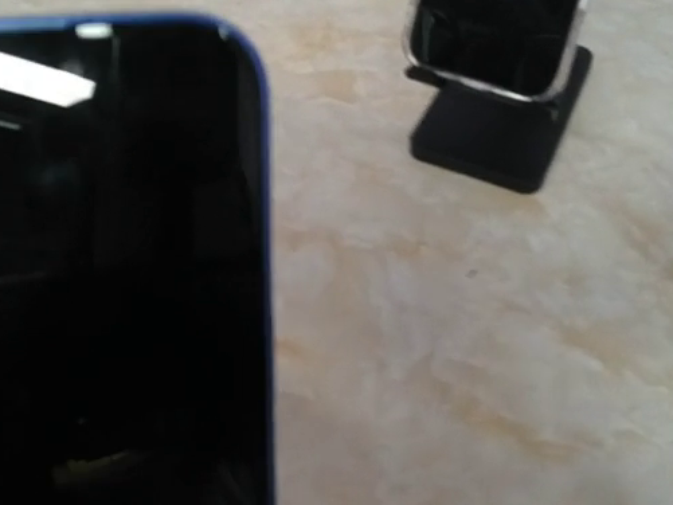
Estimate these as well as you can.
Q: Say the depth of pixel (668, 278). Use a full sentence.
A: The distance between the lens and pixel (668, 278) is 29.3 cm.
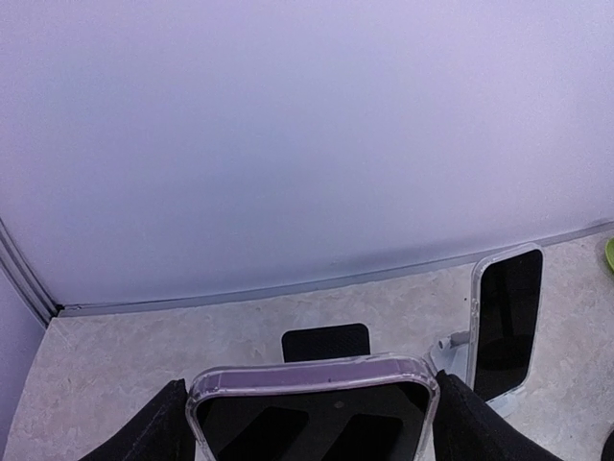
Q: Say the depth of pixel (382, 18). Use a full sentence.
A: The distance between the lens and pixel (382, 18) is 29.5 cm.
